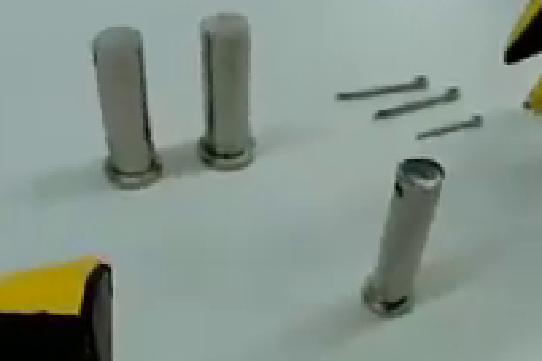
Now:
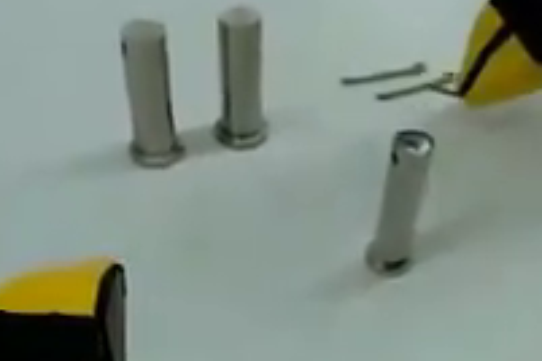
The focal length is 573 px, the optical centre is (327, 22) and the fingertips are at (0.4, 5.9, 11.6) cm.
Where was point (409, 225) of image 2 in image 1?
[412, 263]
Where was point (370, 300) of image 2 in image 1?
[367, 339]
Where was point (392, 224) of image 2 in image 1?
[393, 262]
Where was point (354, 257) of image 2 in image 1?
[350, 294]
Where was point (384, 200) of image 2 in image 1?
[385, 235]
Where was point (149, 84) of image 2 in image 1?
[125, 97]
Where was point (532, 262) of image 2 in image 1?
[537, 300]
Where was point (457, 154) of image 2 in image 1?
[463, 188]
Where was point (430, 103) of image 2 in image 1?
[434, 122]
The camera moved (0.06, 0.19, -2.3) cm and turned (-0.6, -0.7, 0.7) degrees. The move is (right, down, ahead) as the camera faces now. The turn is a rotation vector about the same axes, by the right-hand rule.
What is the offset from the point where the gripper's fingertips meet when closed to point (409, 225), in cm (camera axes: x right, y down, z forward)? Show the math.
Same point in image 1: (412, 263)
Lens distortion: too large to triangulate
Depth by eye ≈ 19.5 cm
Right of the camera ≈ 2.9 cm
Down from the camera ≈ 7.3 cm
Offset = (right, down, depth) - fingertips = (2.9, 7.3, 19.5) - (0.4, 5.9, 11.6) = (2.5, 1.4, 7.9) cm
Between the fingers? no
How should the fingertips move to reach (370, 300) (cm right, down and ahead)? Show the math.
Same point in image 1: (367, 339)
Lens distortion: too large to triangulate
Depth by eye ≈ 19.3 cm
Right of the camera ≈ 1.6 cm
Down from the camera ≈ 10.2 cm
Offset = (right, down, depth) - fingertips = (1.6, 10.2, 19.3) - (0.4, 5.9, 11.6) = (1.2, 4.3, 7.7) cm
Between the fingers? no
